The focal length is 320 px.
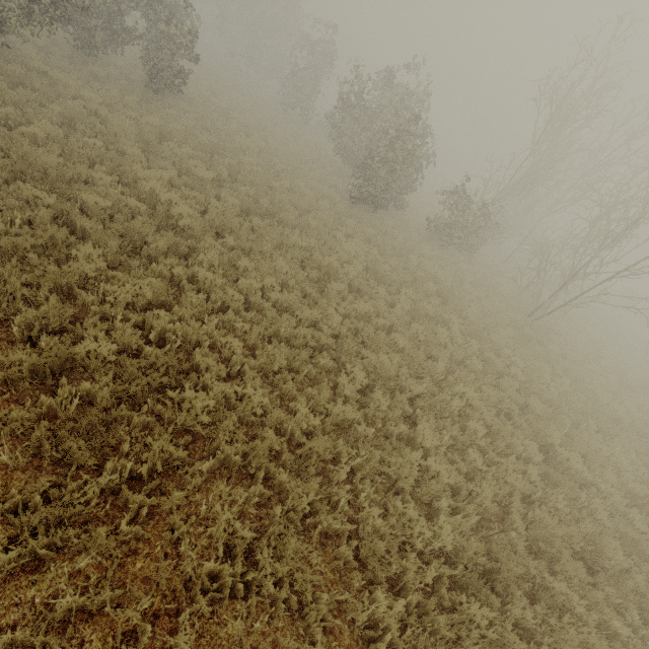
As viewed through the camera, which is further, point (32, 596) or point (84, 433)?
point (84, 433)

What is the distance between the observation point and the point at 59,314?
483 cm

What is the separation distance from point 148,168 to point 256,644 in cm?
1148

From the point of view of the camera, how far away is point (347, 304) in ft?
29.5

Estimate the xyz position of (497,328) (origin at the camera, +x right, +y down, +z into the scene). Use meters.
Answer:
(6.99, 0.14, 13.12)

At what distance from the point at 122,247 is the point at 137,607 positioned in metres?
5.69

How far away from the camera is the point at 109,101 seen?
11.7 metres

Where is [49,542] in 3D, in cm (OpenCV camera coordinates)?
(-267, 211, 315)

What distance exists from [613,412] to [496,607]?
40.2 ft

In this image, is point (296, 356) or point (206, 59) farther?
point (206, 59)

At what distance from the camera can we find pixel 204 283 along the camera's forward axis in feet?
23.4

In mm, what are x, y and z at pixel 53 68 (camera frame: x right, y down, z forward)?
(-9770, -9222, 11688)

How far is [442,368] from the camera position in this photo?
844cm

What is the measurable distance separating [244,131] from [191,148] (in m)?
6.70

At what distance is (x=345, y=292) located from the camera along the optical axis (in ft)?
31.7

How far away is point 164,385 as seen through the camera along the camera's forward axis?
4.89 m

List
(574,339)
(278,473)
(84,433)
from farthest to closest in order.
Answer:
(574,339) → (278,473) → (84,433)

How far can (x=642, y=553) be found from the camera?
6656mm

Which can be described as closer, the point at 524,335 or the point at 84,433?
the point at 84,433

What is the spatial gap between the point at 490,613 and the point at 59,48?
2358 cm

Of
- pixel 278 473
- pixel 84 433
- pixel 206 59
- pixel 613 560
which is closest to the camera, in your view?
pixel 84 433

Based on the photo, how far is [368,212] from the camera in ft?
57.9
